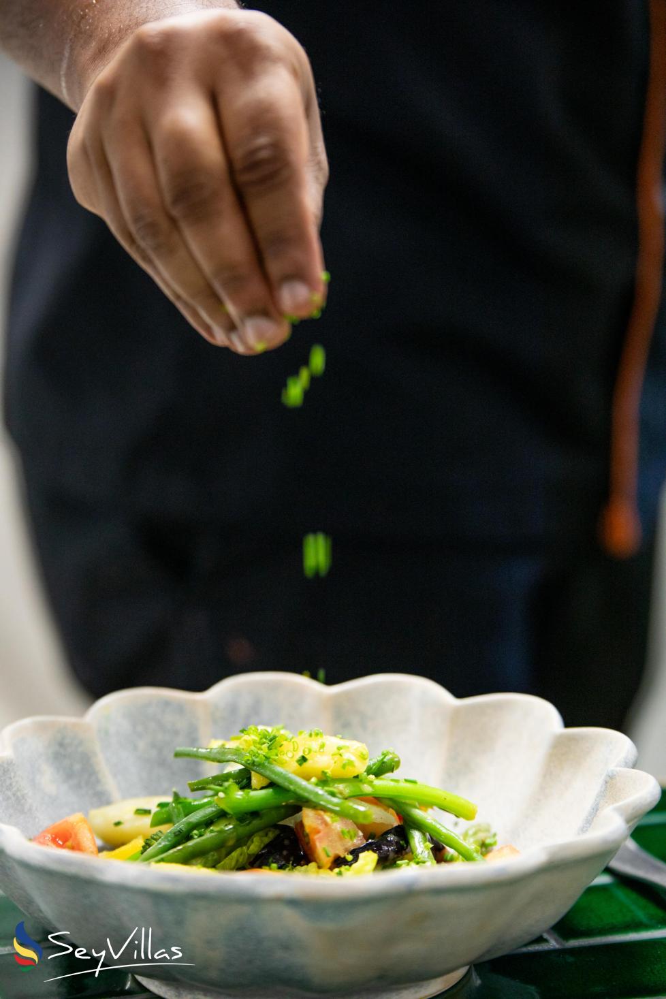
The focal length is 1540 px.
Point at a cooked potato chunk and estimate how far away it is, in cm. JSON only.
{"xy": [124, 819], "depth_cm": 60.7}
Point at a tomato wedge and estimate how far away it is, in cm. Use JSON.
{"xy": [327, 836], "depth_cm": 53.2}
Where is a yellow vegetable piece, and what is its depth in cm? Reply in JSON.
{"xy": [306, 755], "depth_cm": 55.5}
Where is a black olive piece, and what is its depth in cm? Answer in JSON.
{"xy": [381, 847], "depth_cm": 54.4}
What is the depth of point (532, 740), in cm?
62.9
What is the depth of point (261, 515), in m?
0.863
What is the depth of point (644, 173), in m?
0.862
